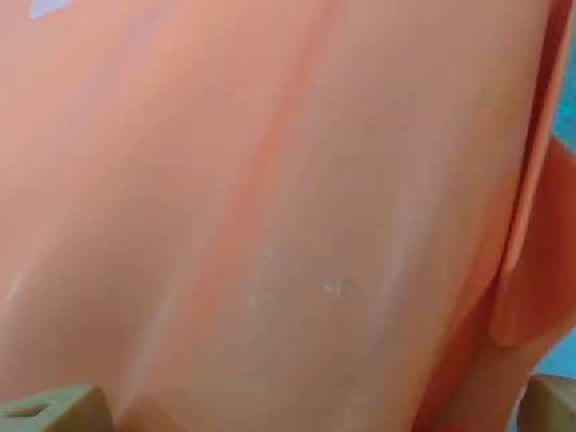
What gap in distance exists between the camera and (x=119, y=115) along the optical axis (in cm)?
13.7

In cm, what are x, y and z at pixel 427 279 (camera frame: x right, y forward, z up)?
(2.3, 8.5, -1.0)

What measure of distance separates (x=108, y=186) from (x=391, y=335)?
3.15 inches

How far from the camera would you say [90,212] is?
4.97 inches

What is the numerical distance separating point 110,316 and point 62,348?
0.013 m

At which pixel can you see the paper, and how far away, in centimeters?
(219,203), 11.3 centimeters

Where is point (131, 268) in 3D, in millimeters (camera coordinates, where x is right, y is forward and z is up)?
(-35, 116, -12)

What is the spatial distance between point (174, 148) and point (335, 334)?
0.066 m

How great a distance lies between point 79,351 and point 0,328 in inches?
0.88

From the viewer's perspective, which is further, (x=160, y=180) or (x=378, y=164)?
(x=160, y=180)

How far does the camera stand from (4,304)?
0.403 ft

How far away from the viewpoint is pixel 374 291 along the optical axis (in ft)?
0.277

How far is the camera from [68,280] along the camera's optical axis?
120 mm

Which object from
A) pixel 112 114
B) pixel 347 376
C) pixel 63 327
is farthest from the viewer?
pixel 112 114

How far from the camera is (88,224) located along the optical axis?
125 millimetres

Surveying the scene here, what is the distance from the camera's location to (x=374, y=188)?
91 millimetres

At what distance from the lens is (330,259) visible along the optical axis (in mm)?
88

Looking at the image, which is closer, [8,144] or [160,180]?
[160,180]
